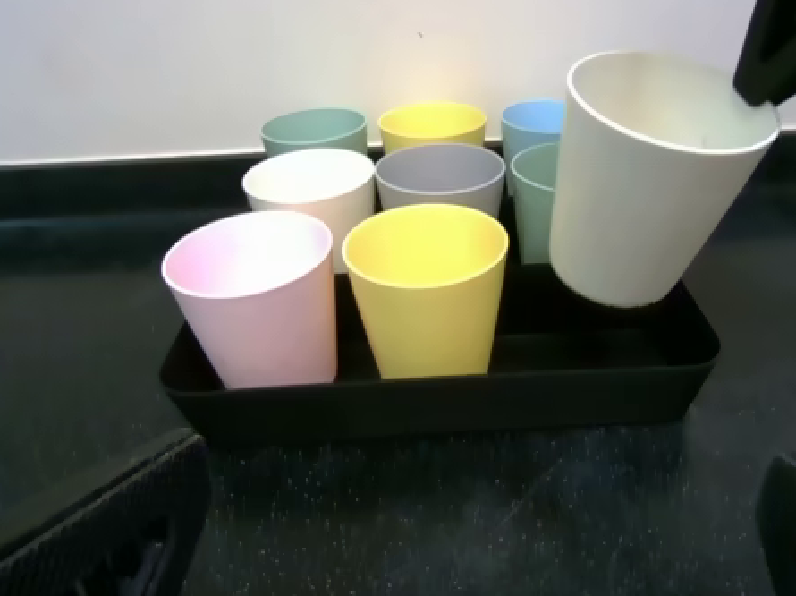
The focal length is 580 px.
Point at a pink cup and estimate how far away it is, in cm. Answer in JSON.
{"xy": [245, 269], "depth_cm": 29.9}
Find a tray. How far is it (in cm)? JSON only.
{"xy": [560, 374], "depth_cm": 26.2}
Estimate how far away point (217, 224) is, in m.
0.291
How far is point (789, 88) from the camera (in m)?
0.192
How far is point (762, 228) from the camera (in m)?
0.454
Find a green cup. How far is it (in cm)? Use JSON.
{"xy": [535, 161], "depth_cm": 37.4}
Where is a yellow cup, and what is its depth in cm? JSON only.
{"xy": [424, 251], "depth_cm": 30.2}
